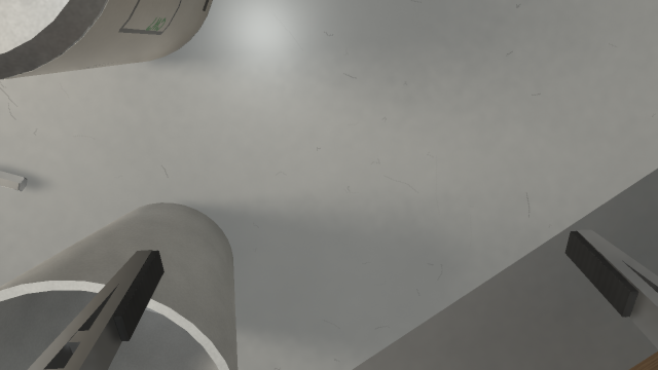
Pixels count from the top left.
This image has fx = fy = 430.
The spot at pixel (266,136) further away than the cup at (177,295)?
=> Yes
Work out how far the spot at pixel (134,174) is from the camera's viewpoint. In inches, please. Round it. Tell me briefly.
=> The spot at pixel (134,174) is at a depth of 8 inches.
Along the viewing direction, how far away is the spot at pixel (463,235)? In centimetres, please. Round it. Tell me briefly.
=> In this image, the depth of the spot at pixel (463,235) is roughly 23 centimetres.
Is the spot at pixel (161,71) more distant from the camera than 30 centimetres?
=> No
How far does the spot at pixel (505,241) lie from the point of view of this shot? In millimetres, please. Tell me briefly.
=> Along the camera's viewing axis, the spot at pixel (505,241) is 234 millimetres out.
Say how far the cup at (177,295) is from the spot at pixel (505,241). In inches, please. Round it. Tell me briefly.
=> Straight-line distance, the cup at (177,295) to the spot at pixel (505,241): 7 inches.
